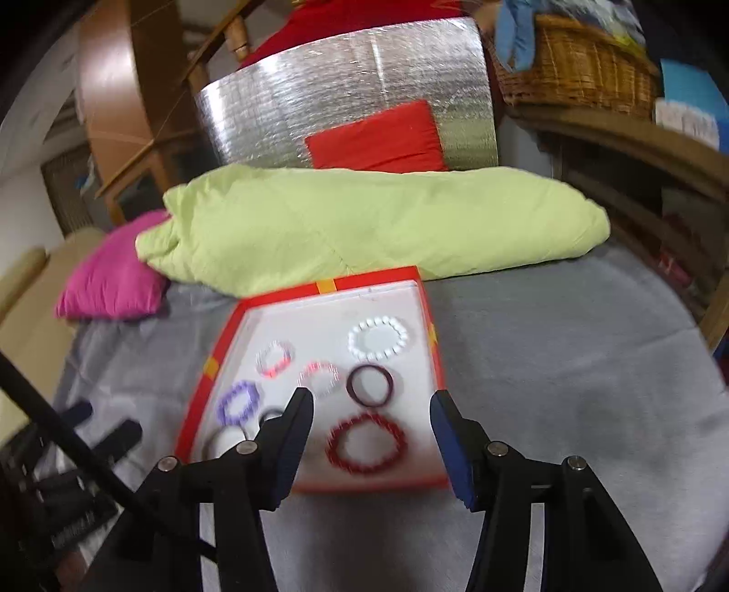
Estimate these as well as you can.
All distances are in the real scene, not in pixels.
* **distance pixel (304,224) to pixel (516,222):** 0.30 m
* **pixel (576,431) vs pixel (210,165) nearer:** pixel (576,431)
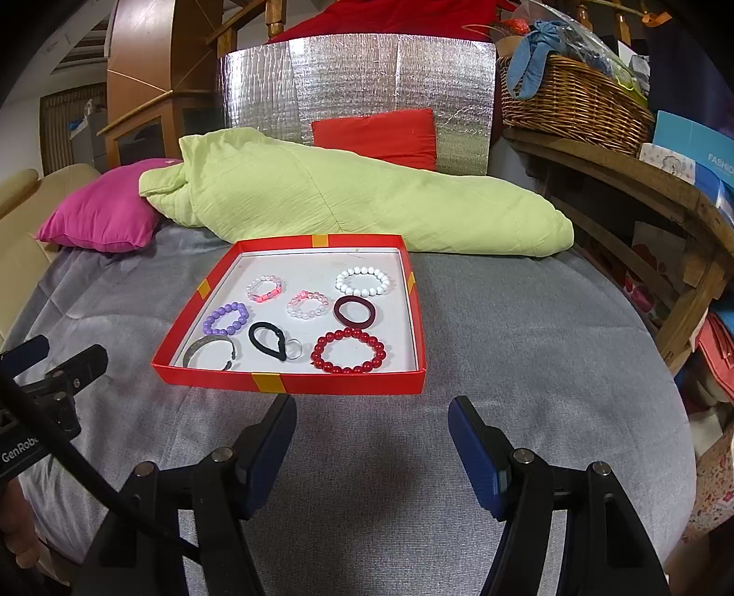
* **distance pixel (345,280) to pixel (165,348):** 0.24 m
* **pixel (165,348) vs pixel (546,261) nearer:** pixel (165,348)
